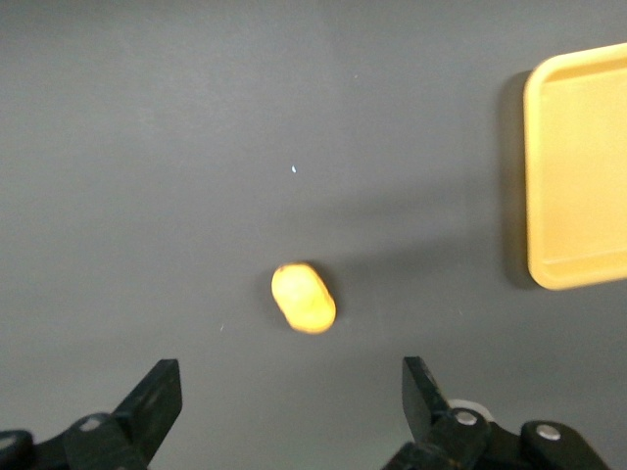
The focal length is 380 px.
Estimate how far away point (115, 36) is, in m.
0.383
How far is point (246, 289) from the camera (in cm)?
46.2
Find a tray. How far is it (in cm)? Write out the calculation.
Position in the image: (575, 92)
Edge pixels: (575, 53), (575, 286)
Span in the image = 286 - 53 = 233 px
Actual span ≈ 25.9 cm
Depth = focal length · actual span / span in the image = 380 · 25.9 / 233 = 42.2 cm
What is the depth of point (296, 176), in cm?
42.8
